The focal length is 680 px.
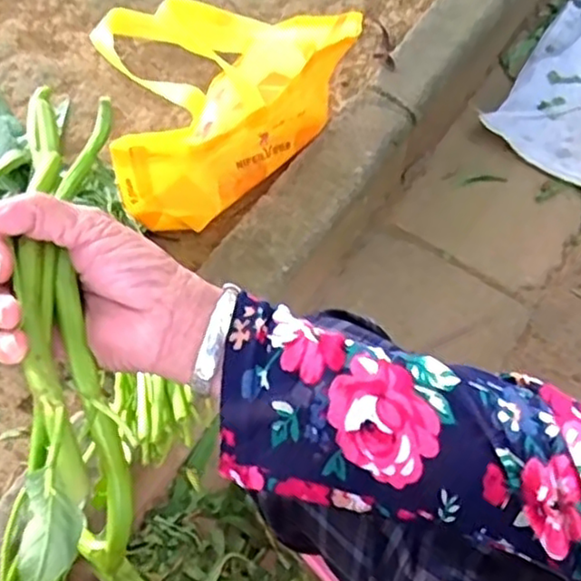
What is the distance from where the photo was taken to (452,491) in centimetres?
31.5

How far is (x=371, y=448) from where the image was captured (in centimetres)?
31.8

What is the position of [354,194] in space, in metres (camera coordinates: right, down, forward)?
(0.080, -0.119, 0.851)

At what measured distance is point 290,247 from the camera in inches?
31.00

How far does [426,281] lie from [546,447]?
24.88 inches

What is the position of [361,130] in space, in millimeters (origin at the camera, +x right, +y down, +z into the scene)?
(91, -207, 885)

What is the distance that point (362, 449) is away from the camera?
1.046 feet

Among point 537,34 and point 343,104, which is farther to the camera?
point 537,34

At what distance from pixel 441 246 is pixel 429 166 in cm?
14.2

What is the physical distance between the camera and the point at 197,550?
734 millimetres

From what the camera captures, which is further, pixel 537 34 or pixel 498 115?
pixel 537 34

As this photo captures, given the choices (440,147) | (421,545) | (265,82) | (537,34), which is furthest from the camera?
(537,34)

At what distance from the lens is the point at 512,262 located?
0.97 meters

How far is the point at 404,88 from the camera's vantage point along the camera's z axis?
92.4 cm

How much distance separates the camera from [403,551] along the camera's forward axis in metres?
0.34

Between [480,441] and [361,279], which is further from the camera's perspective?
[361,279]

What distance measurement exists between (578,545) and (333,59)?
61.0cm

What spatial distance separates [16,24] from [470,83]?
717mm

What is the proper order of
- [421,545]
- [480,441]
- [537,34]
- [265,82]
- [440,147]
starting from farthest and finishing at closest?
1. [537,34]
2. [440,147]
3. [265,82]
4. [421,545]
5. [480,441]

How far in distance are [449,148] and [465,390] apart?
79.3 cm

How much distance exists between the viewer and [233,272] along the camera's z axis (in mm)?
754

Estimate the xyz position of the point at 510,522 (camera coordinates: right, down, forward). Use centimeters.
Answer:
(10.2, 10.8, 31.5)

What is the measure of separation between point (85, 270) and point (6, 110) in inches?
26.32
